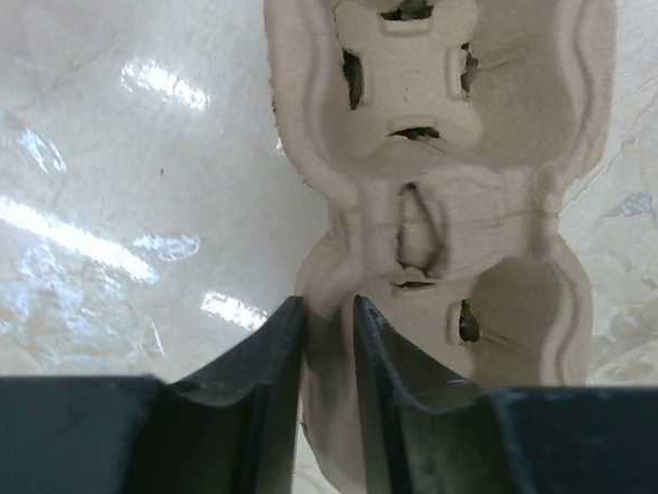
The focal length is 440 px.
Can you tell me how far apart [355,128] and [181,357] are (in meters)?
0.15

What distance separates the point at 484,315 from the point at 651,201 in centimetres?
13.3

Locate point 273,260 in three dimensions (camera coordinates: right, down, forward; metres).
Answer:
(-0.028, 0.007, 0.227)

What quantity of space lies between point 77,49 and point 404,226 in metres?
0.18

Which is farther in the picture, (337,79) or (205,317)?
(205,317)

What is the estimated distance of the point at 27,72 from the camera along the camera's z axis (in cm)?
20.4

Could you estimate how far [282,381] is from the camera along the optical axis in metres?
0.08

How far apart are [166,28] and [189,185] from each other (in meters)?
0.07

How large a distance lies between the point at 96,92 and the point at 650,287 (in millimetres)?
311

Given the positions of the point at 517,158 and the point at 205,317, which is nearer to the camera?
the point at 517,158

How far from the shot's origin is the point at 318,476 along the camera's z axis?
251mm

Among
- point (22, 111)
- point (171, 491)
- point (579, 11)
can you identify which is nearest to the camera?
point (171, 491)

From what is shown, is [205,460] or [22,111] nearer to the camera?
[205,460]

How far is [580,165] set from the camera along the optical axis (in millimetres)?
142

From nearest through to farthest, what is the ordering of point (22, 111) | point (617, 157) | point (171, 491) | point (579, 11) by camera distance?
point (171, 491) < point (579, 11) < point (22, 111) < point (617, 157)

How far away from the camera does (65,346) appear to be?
8.97 inches

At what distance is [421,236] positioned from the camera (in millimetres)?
144

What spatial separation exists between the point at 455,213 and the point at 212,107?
13.3cm

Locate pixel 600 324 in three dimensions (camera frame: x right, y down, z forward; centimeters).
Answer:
(15.5, 4.4, 24.5)

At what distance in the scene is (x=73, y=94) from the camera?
207 mm

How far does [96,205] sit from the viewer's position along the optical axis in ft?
0.71

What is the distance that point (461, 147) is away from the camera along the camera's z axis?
6.63 inches

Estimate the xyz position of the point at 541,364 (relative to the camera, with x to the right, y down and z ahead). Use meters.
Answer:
(0.077, 0.042, 0.156)
